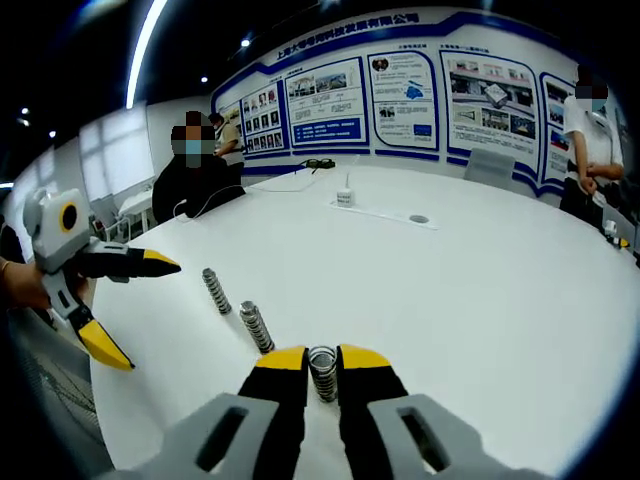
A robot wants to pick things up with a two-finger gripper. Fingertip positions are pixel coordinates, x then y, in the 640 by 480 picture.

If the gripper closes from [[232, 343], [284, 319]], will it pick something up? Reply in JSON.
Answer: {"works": true}

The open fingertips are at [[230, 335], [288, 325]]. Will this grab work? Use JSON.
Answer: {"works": true}

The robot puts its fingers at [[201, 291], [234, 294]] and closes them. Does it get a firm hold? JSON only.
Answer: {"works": true}

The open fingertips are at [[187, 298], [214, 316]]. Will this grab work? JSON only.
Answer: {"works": false, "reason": "misses"}

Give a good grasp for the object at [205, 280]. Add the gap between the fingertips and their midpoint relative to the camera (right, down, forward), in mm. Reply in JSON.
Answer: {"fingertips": [[212, 303], [221, 284]], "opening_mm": 33, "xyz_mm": [-118, 51, 207]}

